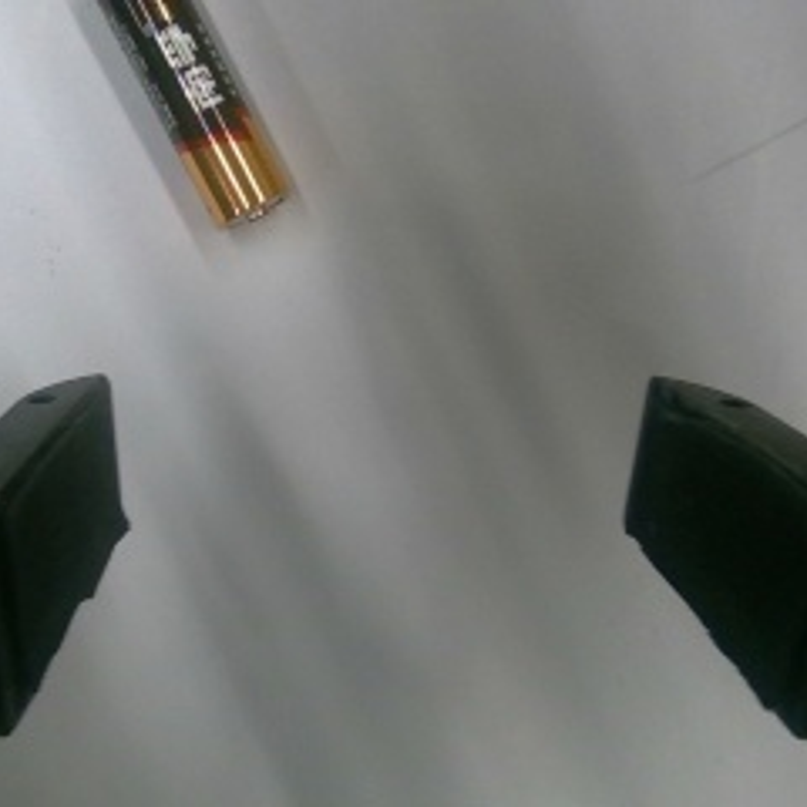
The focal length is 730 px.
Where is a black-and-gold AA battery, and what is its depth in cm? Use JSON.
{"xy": [223, 149], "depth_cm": 11.8}
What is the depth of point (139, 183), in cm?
13.0
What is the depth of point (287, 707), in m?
0.144
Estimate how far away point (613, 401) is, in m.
0.146
